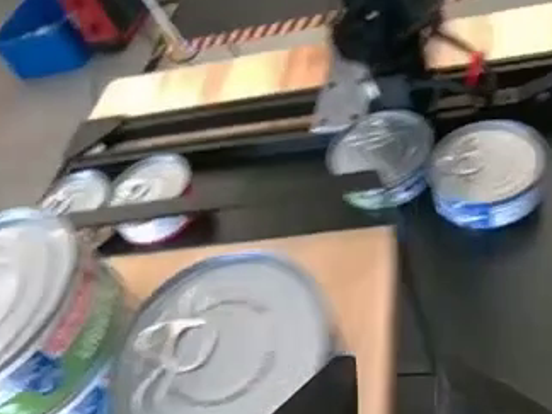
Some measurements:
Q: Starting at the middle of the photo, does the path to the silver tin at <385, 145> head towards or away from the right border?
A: towards
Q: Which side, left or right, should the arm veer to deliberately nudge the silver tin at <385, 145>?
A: right
